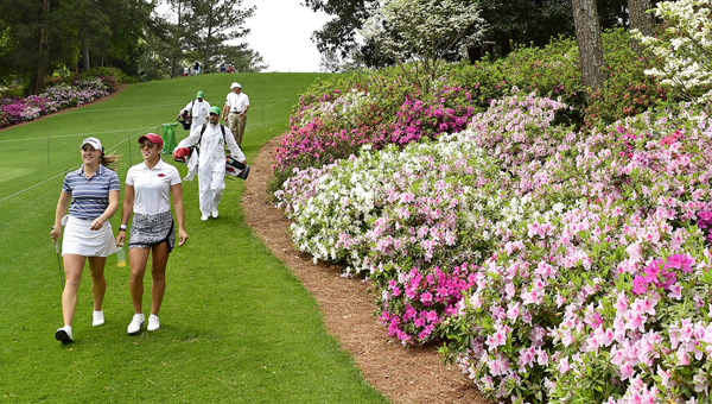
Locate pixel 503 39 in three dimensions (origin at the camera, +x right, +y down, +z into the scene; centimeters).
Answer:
(565, -619, 2458)

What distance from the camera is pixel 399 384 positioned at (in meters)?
5.55

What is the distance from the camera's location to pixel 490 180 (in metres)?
7.80

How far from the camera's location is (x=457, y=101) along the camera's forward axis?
1125 centimetres

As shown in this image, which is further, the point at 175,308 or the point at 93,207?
the point at 175,308

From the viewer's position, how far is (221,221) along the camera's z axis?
36.3ft

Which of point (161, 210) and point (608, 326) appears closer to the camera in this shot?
point (608, 326)

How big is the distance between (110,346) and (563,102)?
303 inches

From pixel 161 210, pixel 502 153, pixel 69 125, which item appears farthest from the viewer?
pixel 69 125

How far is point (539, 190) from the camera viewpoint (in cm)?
690

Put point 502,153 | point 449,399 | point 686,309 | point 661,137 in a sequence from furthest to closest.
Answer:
point 502,153 → point 661,137 → point 449,399 → point 686,309

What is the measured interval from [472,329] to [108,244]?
3.66m

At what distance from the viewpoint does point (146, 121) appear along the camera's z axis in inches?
987

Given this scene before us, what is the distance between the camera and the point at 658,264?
3887 mm

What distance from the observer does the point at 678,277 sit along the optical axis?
387 centimetres

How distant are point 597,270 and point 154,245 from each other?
3936 millimetres

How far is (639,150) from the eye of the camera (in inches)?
259

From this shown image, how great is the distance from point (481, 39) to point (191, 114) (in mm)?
11698

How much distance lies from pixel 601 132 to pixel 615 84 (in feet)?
5.91

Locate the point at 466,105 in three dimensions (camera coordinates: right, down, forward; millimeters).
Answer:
(1916, -1670, 11102)

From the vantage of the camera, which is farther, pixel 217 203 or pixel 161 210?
pixel 217 203

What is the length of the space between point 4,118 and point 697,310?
1150 inches

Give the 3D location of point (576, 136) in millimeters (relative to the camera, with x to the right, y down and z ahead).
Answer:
(3111, -931, 9086)
